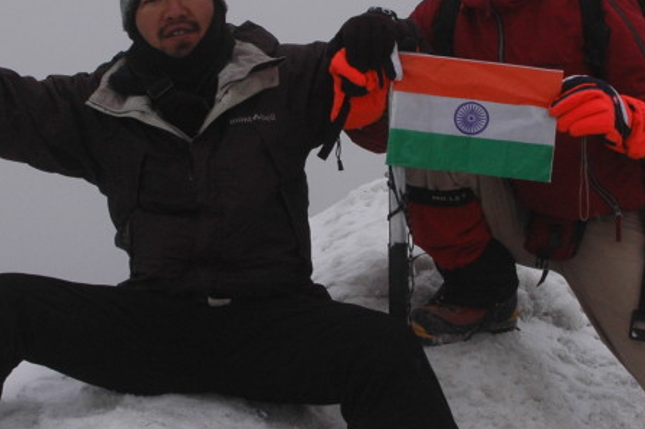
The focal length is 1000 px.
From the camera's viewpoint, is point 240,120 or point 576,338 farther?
point 576,338

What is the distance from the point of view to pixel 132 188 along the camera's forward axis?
143 inches

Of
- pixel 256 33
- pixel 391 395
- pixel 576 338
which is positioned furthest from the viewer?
pixel 576 338

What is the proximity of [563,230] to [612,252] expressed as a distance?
20 centimetres

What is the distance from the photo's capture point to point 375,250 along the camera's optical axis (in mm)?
5027

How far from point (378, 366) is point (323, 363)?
0.20m

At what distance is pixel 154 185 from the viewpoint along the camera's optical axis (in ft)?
11.9

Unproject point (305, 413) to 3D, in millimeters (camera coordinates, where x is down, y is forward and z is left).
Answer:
(710, 3689, 58)

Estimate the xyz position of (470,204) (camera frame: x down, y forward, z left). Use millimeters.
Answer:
(-43, 4086, -605)

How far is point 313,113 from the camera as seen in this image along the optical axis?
3.73 meters

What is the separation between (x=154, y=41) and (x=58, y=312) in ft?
3.37

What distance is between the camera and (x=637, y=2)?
12.5 feet

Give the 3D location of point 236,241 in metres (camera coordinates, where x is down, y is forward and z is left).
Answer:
(0.09, 3.57, 0.30)

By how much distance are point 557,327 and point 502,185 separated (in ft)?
3.44

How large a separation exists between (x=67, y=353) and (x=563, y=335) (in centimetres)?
233

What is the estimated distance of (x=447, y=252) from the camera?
4241 mm

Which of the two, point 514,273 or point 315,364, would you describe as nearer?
point 315,364

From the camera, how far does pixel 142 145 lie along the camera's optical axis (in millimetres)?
3638

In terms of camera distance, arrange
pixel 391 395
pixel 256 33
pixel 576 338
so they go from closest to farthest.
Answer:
pixel 391 395
pixel 256 33
pixel 576 338

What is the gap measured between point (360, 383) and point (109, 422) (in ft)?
2.65

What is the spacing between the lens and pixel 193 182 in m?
3.58

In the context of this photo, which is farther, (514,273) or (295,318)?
(514,273)

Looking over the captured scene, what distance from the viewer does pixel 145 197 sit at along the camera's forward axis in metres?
3.64
